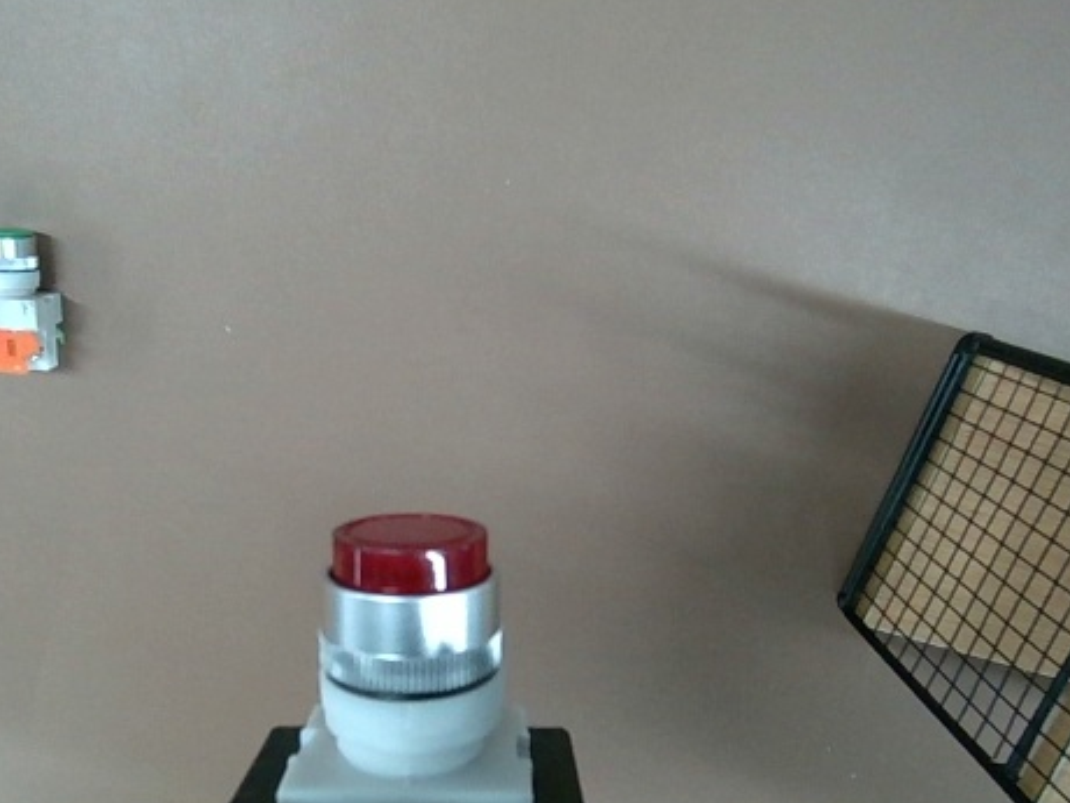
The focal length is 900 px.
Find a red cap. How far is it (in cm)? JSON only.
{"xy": [396, 552], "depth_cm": 12.8}
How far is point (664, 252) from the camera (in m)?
0.426
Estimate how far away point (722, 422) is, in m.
0.453
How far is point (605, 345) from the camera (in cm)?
43.9
